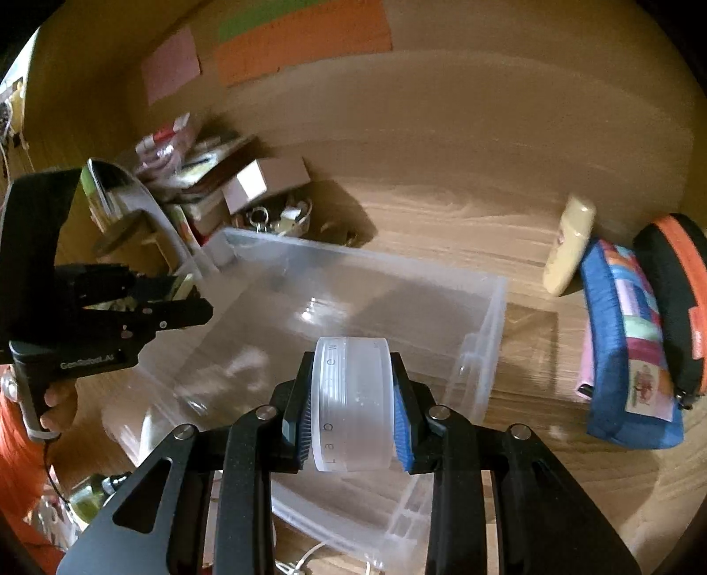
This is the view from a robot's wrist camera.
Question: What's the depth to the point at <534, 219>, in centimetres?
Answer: 21.1 cm or so.

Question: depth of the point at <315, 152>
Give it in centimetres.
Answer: 26.1 cm, roughly.

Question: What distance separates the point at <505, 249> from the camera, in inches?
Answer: I'd say 9.7 in.

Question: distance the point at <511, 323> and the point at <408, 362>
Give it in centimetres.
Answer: Best guess: 10.0 cm.

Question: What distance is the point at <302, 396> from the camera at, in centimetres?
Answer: Somewhere near 8.4 cm.

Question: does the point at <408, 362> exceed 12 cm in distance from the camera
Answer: yes

